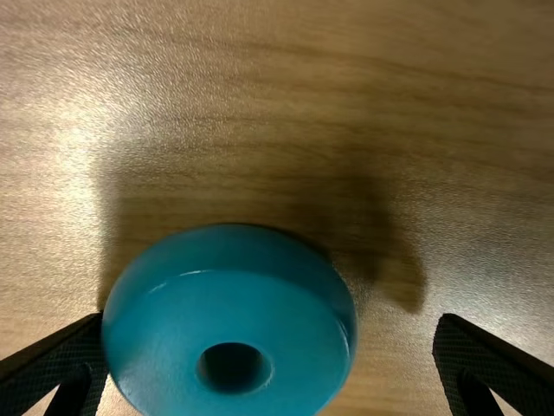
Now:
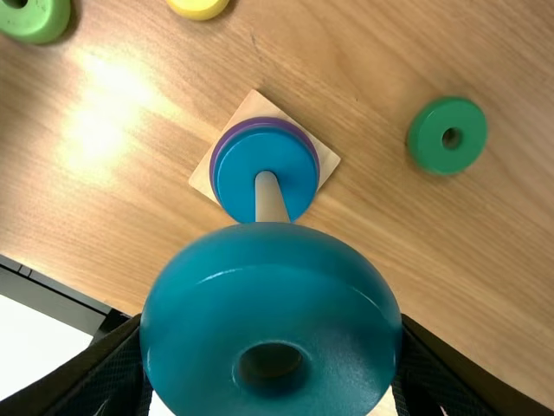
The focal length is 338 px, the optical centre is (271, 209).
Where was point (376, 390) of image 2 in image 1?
moved
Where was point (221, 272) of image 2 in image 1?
moved
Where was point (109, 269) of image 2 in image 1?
out of view
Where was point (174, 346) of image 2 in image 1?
moved
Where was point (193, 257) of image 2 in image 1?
moved
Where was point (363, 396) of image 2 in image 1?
moved
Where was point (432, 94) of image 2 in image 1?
out of view
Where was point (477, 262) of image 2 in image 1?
out of view
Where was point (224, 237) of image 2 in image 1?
moved
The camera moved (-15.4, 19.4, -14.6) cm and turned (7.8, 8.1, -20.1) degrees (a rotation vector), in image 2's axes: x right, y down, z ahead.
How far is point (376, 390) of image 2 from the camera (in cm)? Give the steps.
Match in image 1: it moved, so can't triangulate
Depth ≈ 8.1 cm
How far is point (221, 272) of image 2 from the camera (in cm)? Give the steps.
Match in image 1: it moved, so can't triangulate
Depth ≈ 7.1 cm
